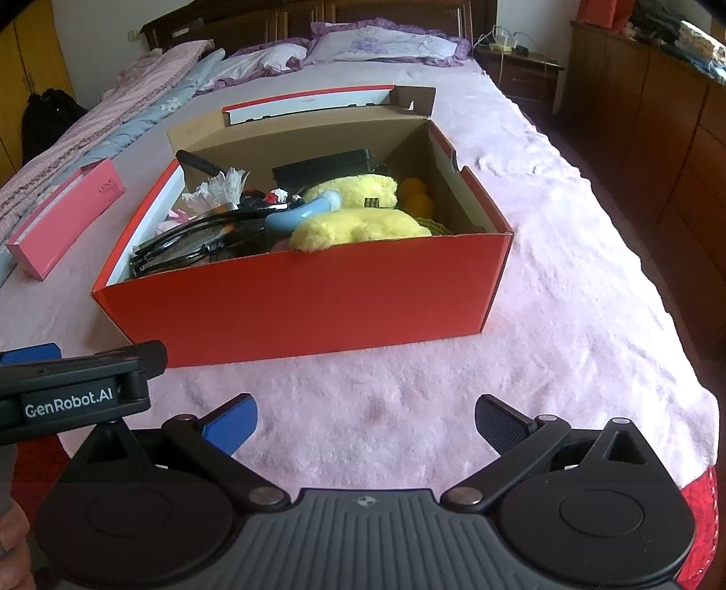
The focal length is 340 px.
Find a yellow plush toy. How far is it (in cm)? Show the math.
Location: (344, 226)
Endpoints: (292, 234), (413, 219)
Size in pixels = √((413 - 292)² + (234 - 219)²) = 122 px
Real size ≈ 8.3 cm
Distance = focal length × real size / size in pixels = 340 × 8.3 / 122 = 23.1 cm
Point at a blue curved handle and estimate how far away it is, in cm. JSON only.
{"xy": [283, 222], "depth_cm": 24.6}
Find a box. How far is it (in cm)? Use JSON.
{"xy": [394, 292], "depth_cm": 25.0}
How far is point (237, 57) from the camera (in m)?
1.27
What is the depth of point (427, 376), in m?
0.28
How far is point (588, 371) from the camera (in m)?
0.27
